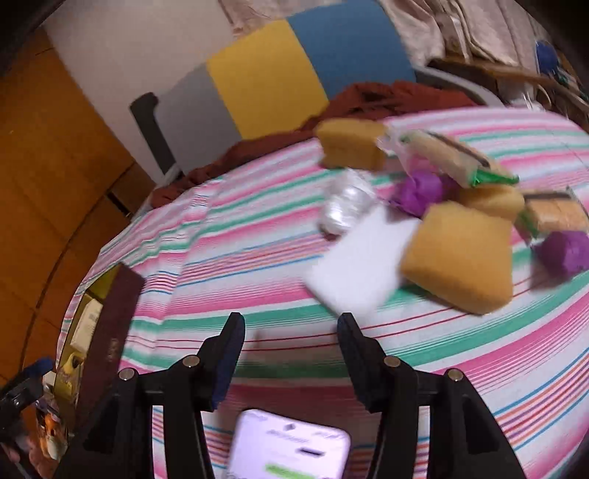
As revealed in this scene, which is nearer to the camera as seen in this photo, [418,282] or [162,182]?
[418,282]

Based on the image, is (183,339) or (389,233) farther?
(183,339)

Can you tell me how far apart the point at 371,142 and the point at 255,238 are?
167 mm

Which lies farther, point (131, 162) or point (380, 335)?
point (131, 162)

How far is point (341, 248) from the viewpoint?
0.545 feet

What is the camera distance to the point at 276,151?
383 mm

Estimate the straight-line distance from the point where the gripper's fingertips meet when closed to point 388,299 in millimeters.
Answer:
70

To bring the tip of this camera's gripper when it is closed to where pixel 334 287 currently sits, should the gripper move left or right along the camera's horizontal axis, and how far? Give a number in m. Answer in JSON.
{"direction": "right", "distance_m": 0.030}

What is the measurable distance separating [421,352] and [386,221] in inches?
3.96

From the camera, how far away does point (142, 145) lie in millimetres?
1128

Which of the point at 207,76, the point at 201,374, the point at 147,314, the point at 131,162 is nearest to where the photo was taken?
the point at 201,374

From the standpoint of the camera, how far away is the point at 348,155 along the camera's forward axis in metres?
0.240

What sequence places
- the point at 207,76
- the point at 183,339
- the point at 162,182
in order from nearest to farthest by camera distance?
the point at 183,339 → the point at 207,76 → the point at 162,182

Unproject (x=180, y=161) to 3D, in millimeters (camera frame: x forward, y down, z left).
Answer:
(945, -473, 533)

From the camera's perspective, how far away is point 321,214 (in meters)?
0.196

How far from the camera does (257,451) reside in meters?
0.099

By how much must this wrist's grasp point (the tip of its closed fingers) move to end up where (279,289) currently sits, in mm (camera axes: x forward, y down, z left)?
(62, -9, 9)

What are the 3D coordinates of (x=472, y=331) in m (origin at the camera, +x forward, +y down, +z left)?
(0.102, 0.046, -0.116)

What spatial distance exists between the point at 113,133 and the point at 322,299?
172.0cm

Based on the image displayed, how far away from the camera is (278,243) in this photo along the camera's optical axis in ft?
0.744

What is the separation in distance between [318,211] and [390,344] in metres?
0.153

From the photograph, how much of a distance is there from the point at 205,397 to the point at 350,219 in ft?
0.535

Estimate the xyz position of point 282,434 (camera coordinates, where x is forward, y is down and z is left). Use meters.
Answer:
(0.102, 0.104, 0.004)

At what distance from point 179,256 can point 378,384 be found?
1.040 feet

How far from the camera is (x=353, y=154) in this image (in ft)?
0.773

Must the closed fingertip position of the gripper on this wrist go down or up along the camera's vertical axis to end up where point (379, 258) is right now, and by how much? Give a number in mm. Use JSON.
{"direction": "up", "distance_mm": 36}

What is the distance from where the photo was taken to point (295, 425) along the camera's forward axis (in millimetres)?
104
